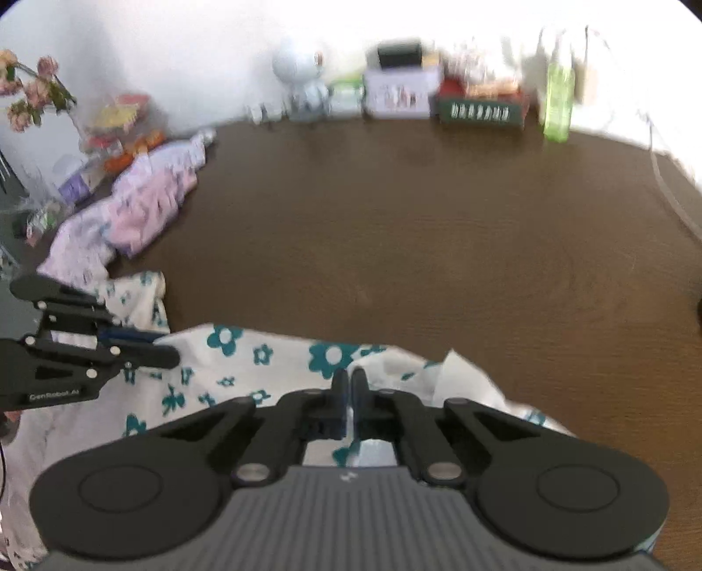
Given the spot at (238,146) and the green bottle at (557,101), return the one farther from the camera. The spot at (238,146).
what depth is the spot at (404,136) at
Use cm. 35.0 centimetres.
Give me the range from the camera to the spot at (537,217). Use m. 0.229 metres.
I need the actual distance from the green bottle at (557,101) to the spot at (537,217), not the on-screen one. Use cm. 17.9 centimetres.
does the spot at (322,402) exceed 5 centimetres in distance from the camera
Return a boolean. True
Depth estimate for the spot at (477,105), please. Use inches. 12.5 inches.
